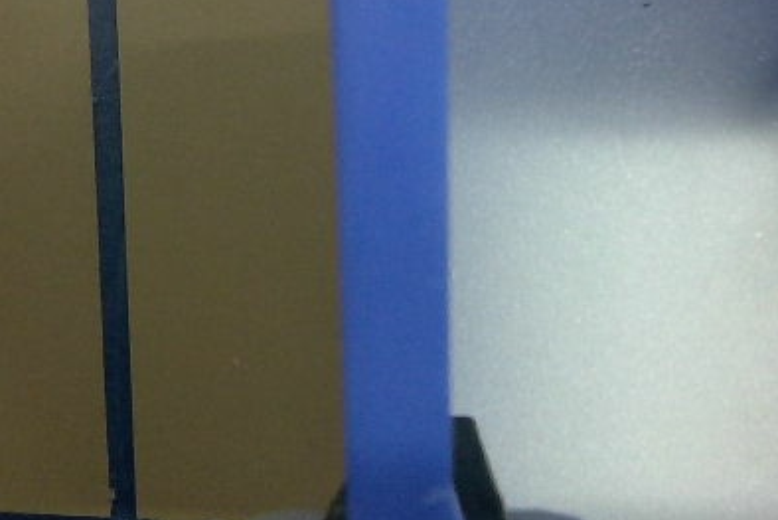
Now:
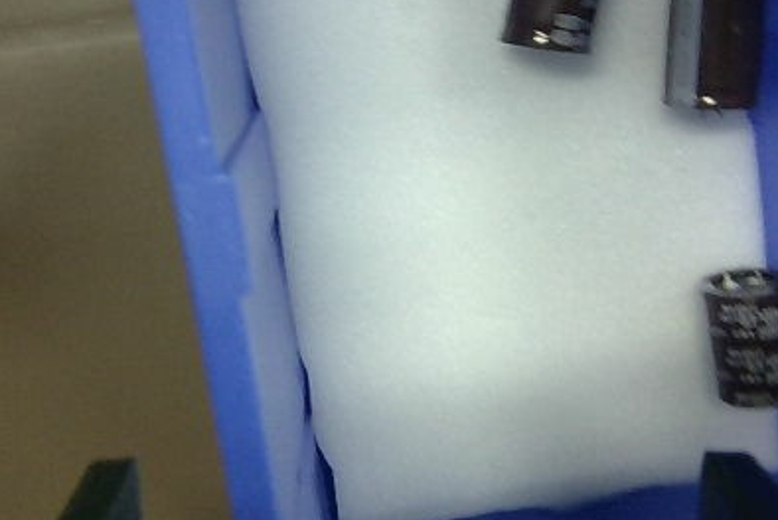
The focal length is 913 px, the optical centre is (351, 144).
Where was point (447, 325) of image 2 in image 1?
out of view
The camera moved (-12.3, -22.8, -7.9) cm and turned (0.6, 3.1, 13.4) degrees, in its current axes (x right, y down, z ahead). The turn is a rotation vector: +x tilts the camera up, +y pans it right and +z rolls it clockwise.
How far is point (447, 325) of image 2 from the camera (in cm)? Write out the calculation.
In image 1: out of view, so can't triangulate
Estimated depth ≈ 31.3 cm
